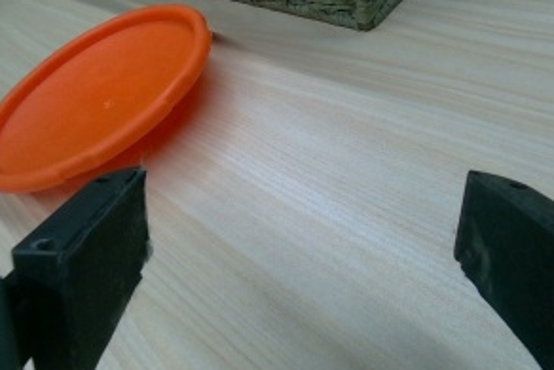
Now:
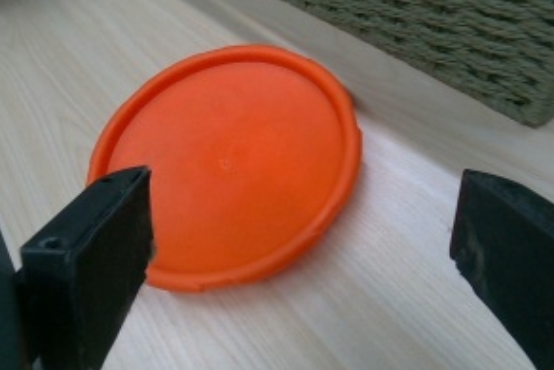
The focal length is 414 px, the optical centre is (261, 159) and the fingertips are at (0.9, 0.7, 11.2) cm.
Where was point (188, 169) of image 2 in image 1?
[75, 118]
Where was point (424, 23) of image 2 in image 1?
out of view
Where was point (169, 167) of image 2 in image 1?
[57, 120]
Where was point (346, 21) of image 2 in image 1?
out of view
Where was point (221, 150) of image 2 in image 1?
[105, 96]
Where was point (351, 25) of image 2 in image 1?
out of view
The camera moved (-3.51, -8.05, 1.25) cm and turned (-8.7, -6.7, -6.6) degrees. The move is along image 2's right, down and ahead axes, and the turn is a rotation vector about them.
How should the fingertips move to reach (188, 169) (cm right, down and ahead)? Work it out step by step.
Same point in image 1: (75, 118)
Lens distortion: small
Without the rotation = (75, 118) rotated by (8.7, 6.7, 6.6) degrees = (135, 38)
Shift in y = 38 - 169 = -131 px
Pixels from centre = 38 - 159 = -121 px
Depth = (focal length * move down - pixels from centre * move ahead) / shift = (414 * (-8.05) - (-121) * 1.25) / (-131) = (-3332.7 - (-151.25)) / (-131) = -3181.45 / (-131) = 24.3 cm
Right of the camera = (x - centre x) * depth / focal length = (188 - 261) * 24.3 / 414 = -4.3 cm
Down from the camera = (y - centre y) * depth / focal length = (169 - 159) * 24.3 / 414 = 0.6 cm
Offset = (right, down, depth) - fingertips = (-4.3, 0.6, 24.3) - (0.9, 0.7, 11.2) = (-5.2, -0.1, 13.1) cm
Between the fingers? no
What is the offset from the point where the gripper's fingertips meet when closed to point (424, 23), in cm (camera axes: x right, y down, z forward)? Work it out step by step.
Same point in image 1: out of view, so can't triangulate
Depth ≈ 20.6 cm
Right of the camera = (x - centre x) * depth / focal length = (424 - 261) * 20.6 / 414 = 8.1 cm
Down from the camera = (y - centre y) * depth / focal length = (23 - 159) * 20.6 / 414 = -6.8 cm
Offset = (right, down, depth) - fingertips = (8.1, -6.8, 20.6) - (0.9, 0.7, 11.2) = (7.2, -7.5, 9.4) cm
Between the fingers? no
